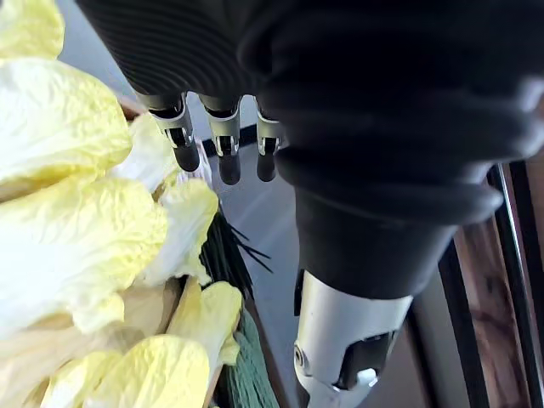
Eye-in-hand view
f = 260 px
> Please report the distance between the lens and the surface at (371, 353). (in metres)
The depth is 0.077 m.
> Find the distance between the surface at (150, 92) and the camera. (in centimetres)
I'd say 9.0 cm.
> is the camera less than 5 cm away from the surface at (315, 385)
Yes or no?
No.
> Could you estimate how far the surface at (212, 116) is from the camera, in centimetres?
Maybe 14.7 cm.
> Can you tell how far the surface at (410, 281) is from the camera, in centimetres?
6.6 cm, roughly.
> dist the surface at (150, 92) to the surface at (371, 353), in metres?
That's roughly 0.112 m.
